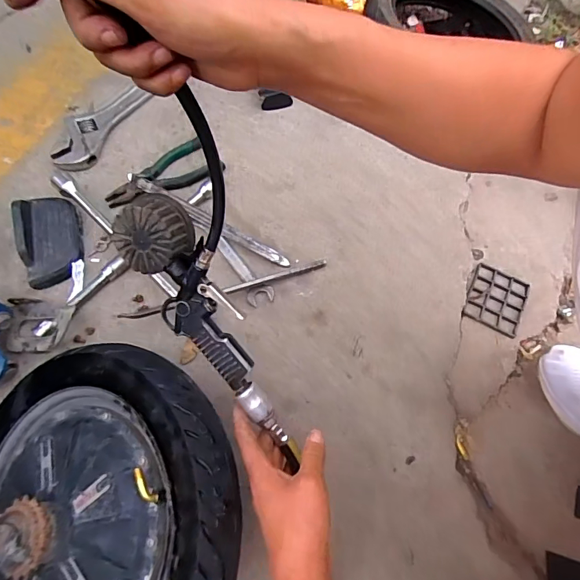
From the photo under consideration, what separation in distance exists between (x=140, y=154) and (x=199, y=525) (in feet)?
1.933

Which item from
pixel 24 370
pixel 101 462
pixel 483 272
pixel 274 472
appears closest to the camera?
pixel 274 472

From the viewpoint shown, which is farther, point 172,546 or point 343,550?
point 343,550

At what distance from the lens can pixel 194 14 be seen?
0.218 metres

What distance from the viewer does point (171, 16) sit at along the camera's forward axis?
0.714 feet

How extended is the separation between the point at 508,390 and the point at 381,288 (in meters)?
0.226

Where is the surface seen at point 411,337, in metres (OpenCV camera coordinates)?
(0.176, 0.069, 0.622)

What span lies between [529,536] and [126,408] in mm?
503

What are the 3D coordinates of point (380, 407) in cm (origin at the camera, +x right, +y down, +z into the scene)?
(12.1, 15.7, 57.9)

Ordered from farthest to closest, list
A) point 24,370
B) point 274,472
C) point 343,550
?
1. point 24,370
2. point 343,550
3. point 274,472

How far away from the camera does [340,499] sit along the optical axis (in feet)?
1.795

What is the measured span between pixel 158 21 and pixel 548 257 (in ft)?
2.277

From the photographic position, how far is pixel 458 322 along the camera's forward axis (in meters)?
0.633

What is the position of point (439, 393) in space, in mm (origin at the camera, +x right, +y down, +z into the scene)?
(203, 141, 589)

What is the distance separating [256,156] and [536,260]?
49.1 centimetres

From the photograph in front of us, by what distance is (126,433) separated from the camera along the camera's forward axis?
424 millimetres

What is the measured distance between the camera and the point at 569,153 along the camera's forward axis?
0.297 meters

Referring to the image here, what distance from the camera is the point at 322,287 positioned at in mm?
651

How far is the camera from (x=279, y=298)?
0.642 m

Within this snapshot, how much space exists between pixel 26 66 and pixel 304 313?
2.159ft

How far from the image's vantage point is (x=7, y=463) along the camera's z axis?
0.482 m

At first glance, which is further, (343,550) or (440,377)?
(440,377)

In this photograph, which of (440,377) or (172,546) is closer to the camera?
(172,546)
